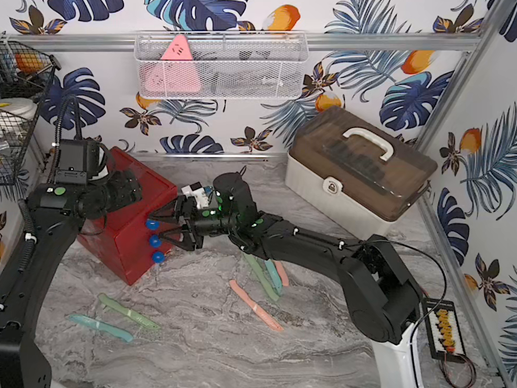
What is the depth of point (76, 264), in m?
1.004
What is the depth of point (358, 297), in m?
0.532
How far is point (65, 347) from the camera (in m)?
0.872
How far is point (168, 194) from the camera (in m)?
0.865
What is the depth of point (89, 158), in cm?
64.2
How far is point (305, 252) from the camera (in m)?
0.625
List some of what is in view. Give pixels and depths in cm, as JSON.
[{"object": "white storage box brown lid", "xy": [339, 156], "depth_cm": 94.6}, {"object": "pink triangle item", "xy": [176, 76], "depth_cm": 89.4}]
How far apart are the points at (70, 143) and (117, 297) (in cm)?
45.7
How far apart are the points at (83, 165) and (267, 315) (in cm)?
55.2
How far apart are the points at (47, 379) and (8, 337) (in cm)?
10.3
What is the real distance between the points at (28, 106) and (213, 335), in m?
0.655
